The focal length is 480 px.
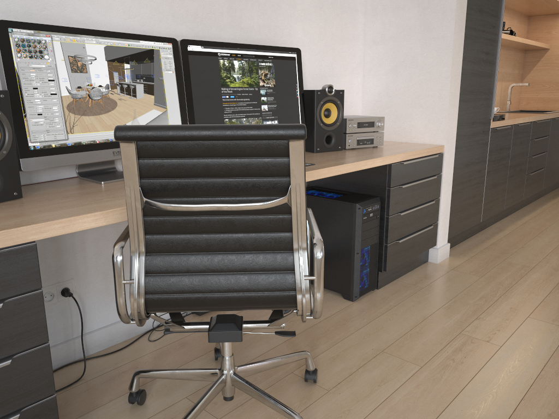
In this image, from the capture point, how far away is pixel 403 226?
269 centimetres

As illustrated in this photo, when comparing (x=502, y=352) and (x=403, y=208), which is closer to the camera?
(x=502, y=352)

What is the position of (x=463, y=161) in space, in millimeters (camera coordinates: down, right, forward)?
(-313, 1208, 3175)

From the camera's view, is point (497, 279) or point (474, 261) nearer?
point (497, 279)

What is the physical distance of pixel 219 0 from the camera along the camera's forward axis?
2.25 meters

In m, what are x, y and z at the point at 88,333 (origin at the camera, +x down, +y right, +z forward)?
(0.51, -0.79, 2.01)

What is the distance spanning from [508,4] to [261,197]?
4.52 meters

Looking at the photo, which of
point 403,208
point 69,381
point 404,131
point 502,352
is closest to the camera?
point 69,381

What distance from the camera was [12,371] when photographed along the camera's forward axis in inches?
48.2

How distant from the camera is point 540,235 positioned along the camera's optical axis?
365 cm

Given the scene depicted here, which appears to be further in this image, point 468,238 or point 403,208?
point 468,238

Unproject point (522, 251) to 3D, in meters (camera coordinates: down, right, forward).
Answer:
(0.29, 1.66, 3.30)

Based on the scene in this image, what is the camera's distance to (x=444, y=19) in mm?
2786

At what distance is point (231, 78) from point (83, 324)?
1237 mm

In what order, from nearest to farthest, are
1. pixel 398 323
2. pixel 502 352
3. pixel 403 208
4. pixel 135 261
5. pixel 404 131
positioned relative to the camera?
pixel 135 261 → pixel 502 352 → pixel 398 323 → pixel 403 208 → pixel 404 131

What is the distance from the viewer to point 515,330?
2.21 metres

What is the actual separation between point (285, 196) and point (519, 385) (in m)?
1.24

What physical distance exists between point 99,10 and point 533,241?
126 inches

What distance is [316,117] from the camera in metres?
2.53

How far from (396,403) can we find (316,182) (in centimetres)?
142

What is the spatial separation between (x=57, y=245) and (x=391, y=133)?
6.99 feet

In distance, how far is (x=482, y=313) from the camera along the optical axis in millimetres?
2382

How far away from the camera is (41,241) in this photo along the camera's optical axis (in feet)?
5.96
